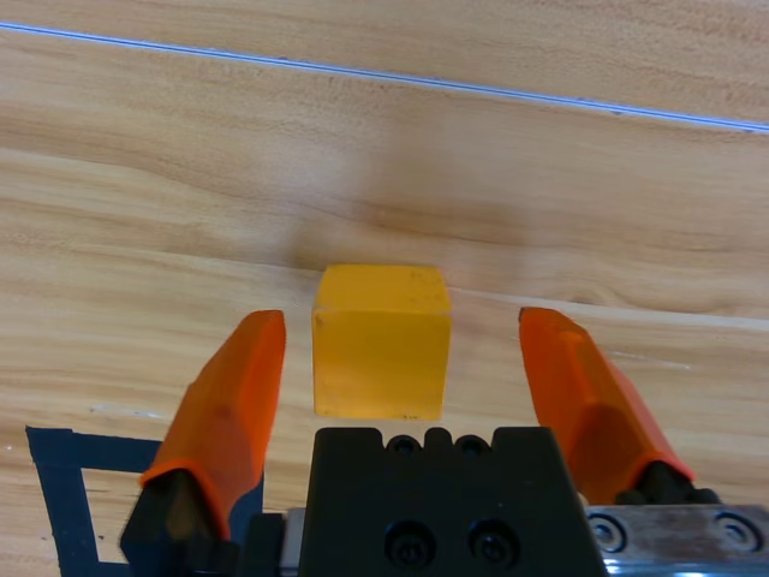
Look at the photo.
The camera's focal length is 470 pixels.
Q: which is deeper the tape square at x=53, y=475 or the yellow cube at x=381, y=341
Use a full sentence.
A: Between the tape square at x=53, y=475 and the yellow cube at x=381, y=341, the greater distance from the camera belongs to the tape square.
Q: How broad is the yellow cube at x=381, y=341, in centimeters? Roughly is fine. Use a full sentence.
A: The real width of the yellow cube at x=381, y=341 is roughly 4 cm.
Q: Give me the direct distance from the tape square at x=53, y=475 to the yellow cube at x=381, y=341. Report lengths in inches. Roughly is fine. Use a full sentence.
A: Going straight from the tape square at x=53, y=475 to the yellow cube at x=381, y=341 covers 7 in.
